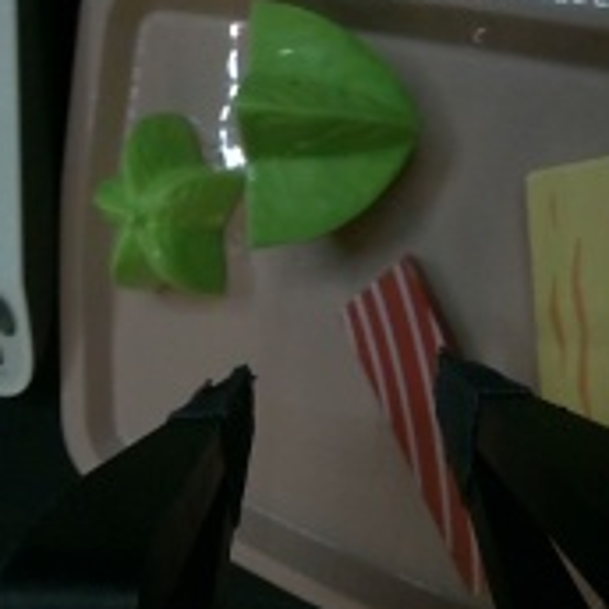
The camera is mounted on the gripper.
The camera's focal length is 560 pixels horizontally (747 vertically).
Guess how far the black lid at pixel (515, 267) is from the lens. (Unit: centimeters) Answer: I can't see the black lid here.
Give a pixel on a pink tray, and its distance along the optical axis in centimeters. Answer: (568, 83), 18.1cm
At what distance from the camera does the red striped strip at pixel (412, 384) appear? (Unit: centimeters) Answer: About 20.0cm
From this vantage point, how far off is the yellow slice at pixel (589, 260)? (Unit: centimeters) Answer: About 17.5cm
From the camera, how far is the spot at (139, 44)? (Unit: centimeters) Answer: About 24.1cm
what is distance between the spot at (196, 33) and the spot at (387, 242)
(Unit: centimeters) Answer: About 10.2cm
